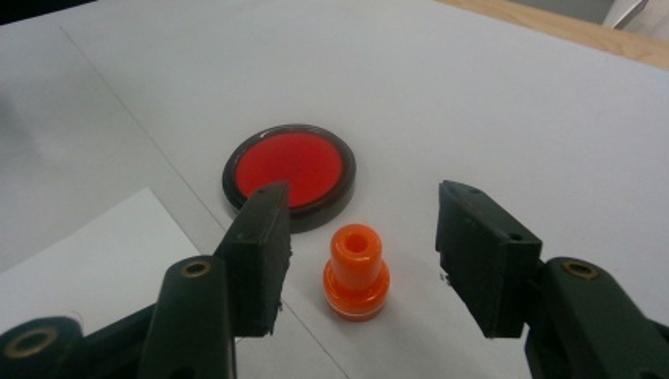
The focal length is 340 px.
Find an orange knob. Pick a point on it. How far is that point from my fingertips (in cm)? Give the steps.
Where the fingertips would meet: pixel (361, 209), depth ≈ 11.2 cm
Orange knob: pixel (355, 273), depth ≈ 11.8 cm
Forward = object depth − fingertip depth = 11.8 − 11.2 = 0.6 cm
Right of the fingertips ≈ -0.1 cm
Down from the fingertips ≈ 2.3 cm
Total distance = √(forward² + right² + down²) = √(0.6² + (-0.1)² + 2.3²) = 2.4 cm
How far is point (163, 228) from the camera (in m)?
0.171
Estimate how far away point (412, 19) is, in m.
0.316
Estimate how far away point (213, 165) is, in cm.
20.1
